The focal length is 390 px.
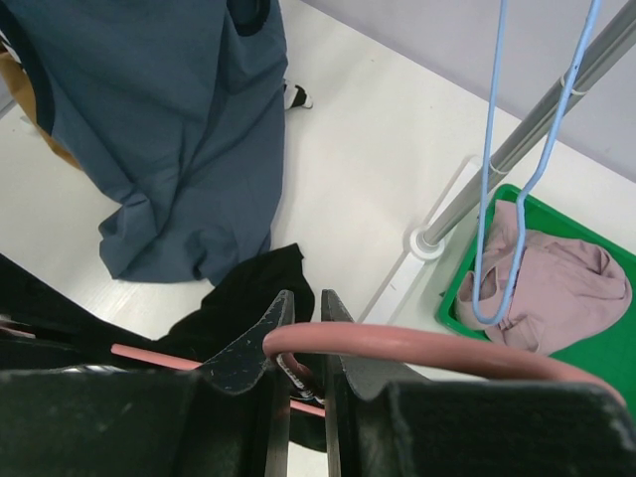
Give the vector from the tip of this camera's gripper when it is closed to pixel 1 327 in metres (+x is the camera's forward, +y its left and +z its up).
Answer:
(0.012, 0.129, -0.016)

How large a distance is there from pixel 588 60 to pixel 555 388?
300mm

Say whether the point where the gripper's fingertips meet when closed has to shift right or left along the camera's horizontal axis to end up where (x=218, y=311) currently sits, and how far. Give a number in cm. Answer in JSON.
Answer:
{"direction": "left", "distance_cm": 12.3}

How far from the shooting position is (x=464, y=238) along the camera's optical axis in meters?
0.627

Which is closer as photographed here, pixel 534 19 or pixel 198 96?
pixel 198 96

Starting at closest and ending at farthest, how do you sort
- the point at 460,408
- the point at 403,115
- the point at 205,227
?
the point at 460,408
the point at 205,227
the point at 403,115

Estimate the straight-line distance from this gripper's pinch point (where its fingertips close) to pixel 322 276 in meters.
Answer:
0.437

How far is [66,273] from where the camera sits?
0.551 m

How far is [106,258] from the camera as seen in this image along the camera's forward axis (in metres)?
0.525

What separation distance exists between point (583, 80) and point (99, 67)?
44.2 cm

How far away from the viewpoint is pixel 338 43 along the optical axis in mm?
729

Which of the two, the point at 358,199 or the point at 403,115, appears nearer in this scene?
the point at 358,199

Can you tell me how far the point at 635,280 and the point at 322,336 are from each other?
2.367 feet

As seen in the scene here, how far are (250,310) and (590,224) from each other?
586mm

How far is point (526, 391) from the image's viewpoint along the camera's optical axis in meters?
0.033

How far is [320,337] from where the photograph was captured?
7.8 centimetres

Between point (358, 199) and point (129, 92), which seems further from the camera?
point (358, 199)

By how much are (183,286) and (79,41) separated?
322 mm

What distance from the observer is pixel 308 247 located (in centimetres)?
59.7

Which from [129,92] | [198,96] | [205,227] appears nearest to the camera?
[129,92]

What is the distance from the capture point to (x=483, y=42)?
0.641 m

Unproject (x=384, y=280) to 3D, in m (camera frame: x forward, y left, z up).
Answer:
(0.592, -0.100, -0.059)

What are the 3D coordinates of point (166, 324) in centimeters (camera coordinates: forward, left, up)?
(54.3, 21.2, -11.6)

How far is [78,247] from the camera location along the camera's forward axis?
564 mm

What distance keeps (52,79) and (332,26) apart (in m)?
0.524

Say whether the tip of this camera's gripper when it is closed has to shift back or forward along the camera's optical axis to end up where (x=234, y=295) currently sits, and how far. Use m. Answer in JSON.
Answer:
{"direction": "forward", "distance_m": 0.371}

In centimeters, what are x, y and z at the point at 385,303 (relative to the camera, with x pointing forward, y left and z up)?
(56.2, -9.7, -8.9)
